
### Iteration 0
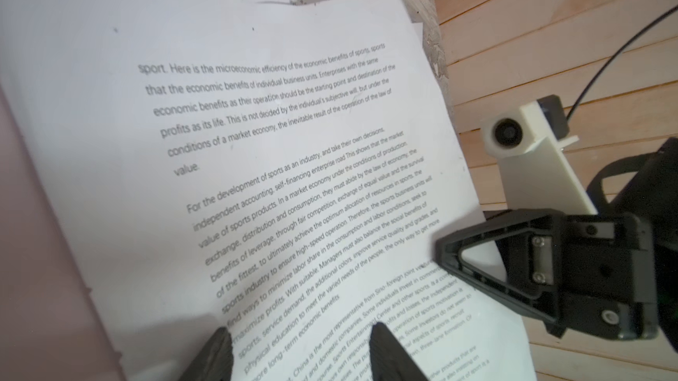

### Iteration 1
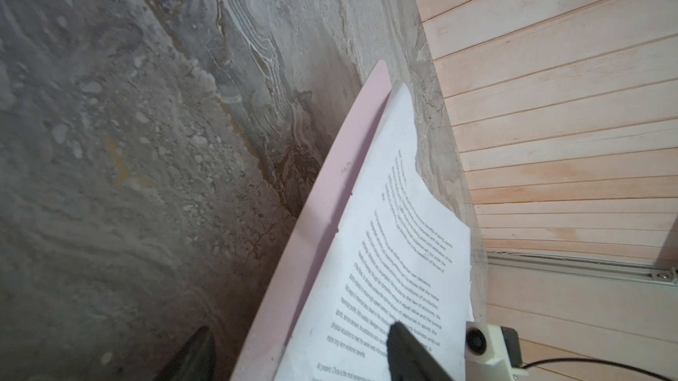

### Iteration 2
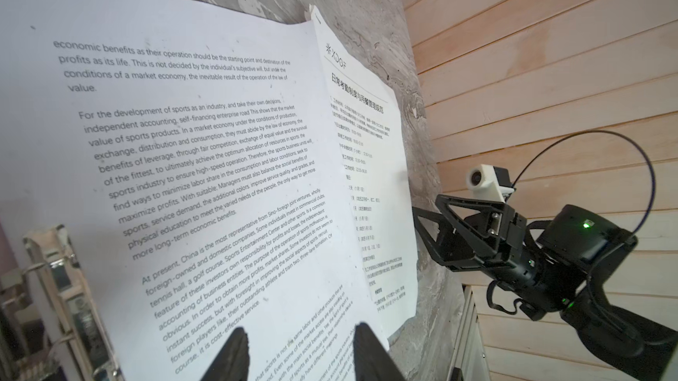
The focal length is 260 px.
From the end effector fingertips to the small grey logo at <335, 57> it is 262 mm.
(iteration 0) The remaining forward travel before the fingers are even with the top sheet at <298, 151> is 66 mm.
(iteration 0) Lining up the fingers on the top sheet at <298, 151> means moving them 1 mm right and 44 mm up.
